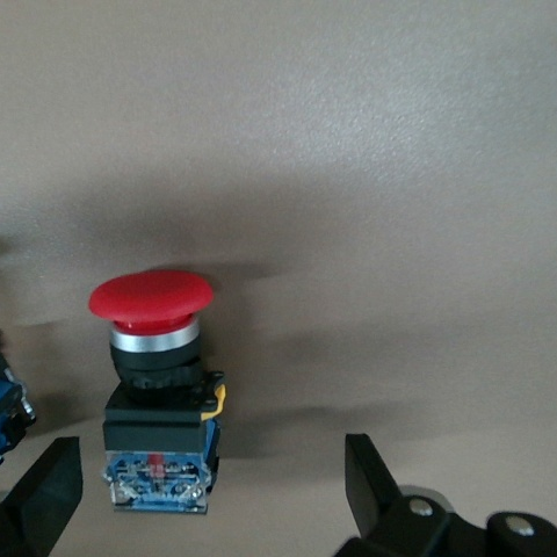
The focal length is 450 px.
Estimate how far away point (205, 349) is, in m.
0.17
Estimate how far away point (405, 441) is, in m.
0.17
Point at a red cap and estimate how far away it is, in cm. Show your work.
Position in the image: (151, 302)
Edge pixels: (89, 302), (209, 302)
Span in pixels = 209 − 89 = 120 px
Real span ≈ 3.8 cm
Distance from the camera = focal length × real span ÷ span in pixels = 450 × 3.8 ÷ 120 = 14.2 cm
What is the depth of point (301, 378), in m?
0.17
